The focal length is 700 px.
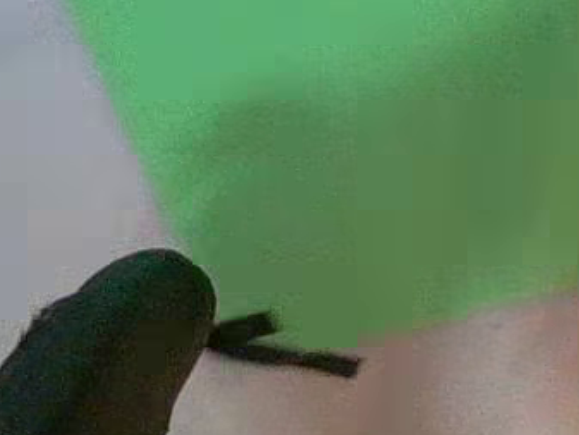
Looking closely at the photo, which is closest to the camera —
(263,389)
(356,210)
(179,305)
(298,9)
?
(179,305)

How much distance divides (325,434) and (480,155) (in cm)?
21.0

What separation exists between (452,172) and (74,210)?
0.173 metres

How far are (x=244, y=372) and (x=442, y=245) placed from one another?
0.435 ft

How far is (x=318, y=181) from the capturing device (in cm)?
32.2

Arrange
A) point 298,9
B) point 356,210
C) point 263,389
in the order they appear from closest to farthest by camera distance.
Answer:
point 298,9 < point 356,210 < point 263,389

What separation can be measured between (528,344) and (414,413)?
3.30 inches

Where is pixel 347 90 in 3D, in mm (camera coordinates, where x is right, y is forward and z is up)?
(25, 296, 54)

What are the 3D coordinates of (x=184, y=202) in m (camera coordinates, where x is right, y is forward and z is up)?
(-0.047, 0.325, 0.007)

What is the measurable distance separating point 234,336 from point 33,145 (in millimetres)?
140

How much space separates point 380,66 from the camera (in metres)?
0.290

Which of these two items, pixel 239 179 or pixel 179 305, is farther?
pixel 239 179

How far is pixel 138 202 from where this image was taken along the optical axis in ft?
1.065

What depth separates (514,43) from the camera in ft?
0.941

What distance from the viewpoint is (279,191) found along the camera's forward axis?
1.064ft

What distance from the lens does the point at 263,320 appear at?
0.370m

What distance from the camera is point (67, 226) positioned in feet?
1.085

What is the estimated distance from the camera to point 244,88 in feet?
0.963

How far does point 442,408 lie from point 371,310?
0.334 ft

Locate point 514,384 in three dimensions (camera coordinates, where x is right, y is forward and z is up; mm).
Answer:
(138, 417, -103)

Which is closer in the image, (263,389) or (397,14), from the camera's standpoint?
(397,14)

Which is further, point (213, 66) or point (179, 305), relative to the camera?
point (213, 66)

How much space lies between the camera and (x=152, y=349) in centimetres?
8.4
